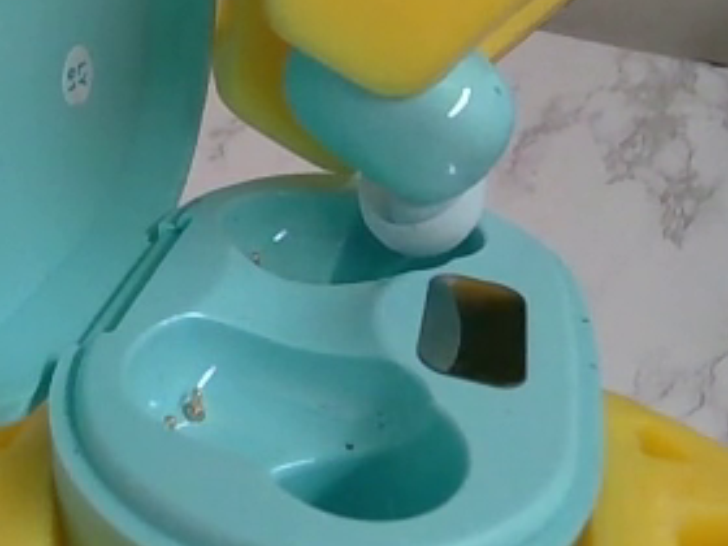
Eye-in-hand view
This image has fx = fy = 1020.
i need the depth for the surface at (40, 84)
3.2 inches
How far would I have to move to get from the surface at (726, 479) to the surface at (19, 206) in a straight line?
2.3 inches
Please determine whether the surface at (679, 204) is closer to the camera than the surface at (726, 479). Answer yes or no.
no
